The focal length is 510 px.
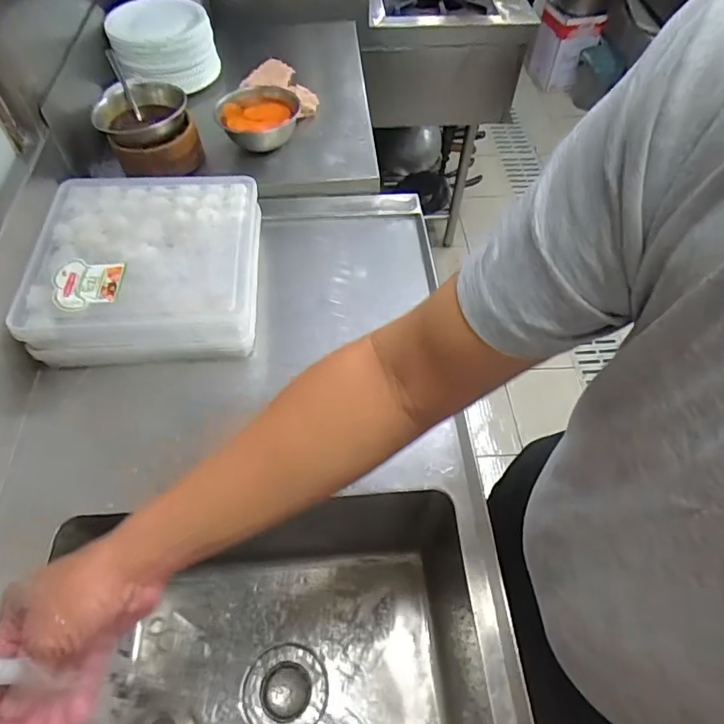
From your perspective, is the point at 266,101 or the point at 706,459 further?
the point at 266,101

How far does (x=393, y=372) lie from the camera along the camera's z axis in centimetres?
36.4

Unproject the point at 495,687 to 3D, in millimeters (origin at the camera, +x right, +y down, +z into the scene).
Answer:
(132, 323, 504)

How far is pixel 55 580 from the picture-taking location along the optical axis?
34.8 centimetres

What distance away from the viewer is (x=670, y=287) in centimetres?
22.2

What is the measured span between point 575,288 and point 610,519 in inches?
6.11

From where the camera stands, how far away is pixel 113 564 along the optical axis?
34.6 centimetres

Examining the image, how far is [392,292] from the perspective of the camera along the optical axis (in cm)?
81.8

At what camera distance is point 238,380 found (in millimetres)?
735

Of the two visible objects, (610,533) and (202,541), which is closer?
(610,533)

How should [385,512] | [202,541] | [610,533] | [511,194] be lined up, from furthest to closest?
[511,194] → [385,512] → [202,541] → [610,533]

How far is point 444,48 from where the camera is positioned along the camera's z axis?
140.9cm

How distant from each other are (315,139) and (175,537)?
83.6cm

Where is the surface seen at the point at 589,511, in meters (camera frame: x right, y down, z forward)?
(0.153, 0.101, 0.342)

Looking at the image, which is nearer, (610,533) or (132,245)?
(610,533)

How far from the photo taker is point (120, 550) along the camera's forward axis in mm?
349

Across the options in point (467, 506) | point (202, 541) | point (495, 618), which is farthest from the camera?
point (467, 506)

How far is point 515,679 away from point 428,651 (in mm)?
272

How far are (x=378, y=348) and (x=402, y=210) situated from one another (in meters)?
0.61

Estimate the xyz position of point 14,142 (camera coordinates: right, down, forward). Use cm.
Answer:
(-51.2, -32.4, 75.1)

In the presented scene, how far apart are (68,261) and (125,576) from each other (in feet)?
1.70

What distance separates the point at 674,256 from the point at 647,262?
12 millimetres

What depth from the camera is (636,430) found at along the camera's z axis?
11.02 inches
